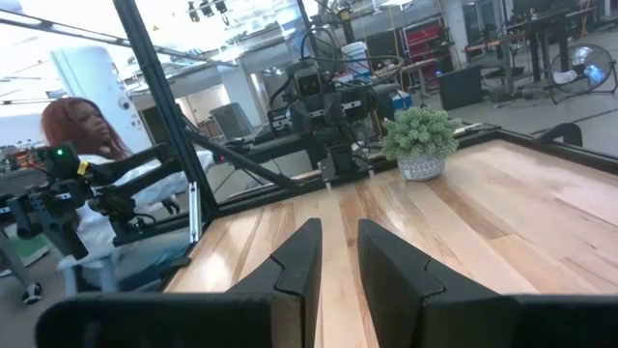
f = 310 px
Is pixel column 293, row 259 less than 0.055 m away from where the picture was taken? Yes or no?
no
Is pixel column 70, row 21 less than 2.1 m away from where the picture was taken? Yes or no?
no
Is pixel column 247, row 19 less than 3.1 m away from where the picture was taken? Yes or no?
no
